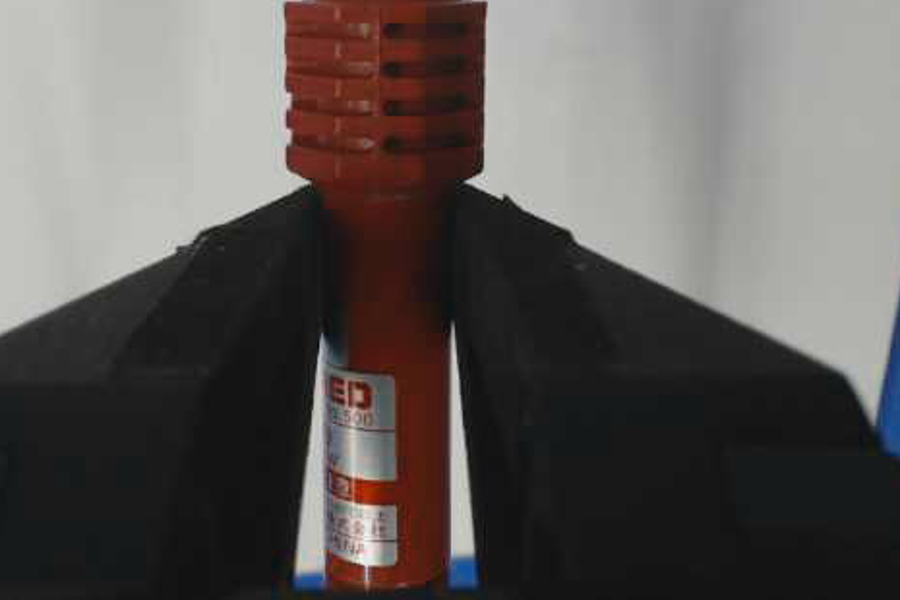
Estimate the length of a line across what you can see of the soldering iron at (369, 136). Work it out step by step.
Real size ~ 2.4 cm
Endpoints: (289, 136), (482, 136)
Size in pixels = 482 - 289 = 193 px
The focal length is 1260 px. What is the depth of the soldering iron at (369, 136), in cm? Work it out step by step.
Depth = focal length * real size / size in pixels = 1260 * 2.4 / 193 = 15.7 cm
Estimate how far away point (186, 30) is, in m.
0.23
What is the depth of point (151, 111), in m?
0.24
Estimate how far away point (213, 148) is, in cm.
24.5
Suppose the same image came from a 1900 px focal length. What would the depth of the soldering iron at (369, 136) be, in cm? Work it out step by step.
Depth = focal length * real size / size in pixels = 1900 * 2.4 / 193 = 23.6 cm
